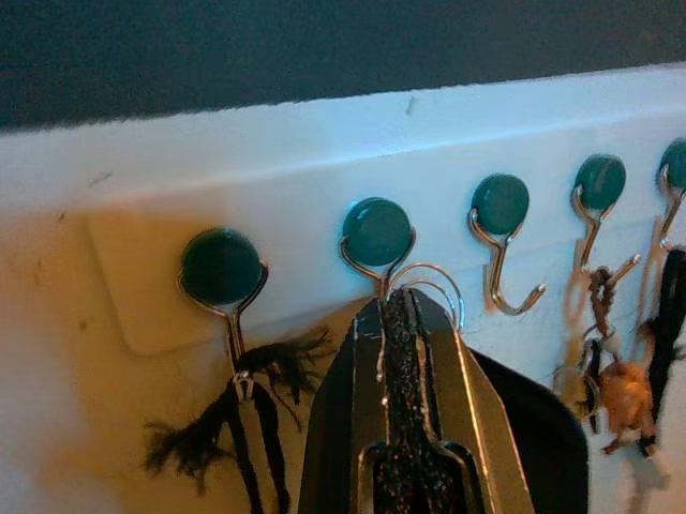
Q1. If you measured straight from the surface at (431, 483) to the black tassel at (232, 406) with a ruler, what would you get?
A1. approximately 6.4 centimeters

Q2. Tell me the distance between the camera and the surface at (631, 228).
A2. approximately 16.1 centimeters

Q3. Camera-to-surface at (94, 316) range?
A3. approximately 9.4 centimeters

Q4. farther from camera: the black tassel at (232, 406) than the surface at (60, 111)? Yes or no?
A4. yes

Q5. Report the depth value at the surface at (195, 348).
A5. approximately 10.5 centimeters

Q6. Camera distance of the surface at (408, 365)?
A6. approximately 7.7 centimeters

Q7. Estimate the distance between the camera and the surface at (431, 483).
A7. approximately 6.2 centimeters

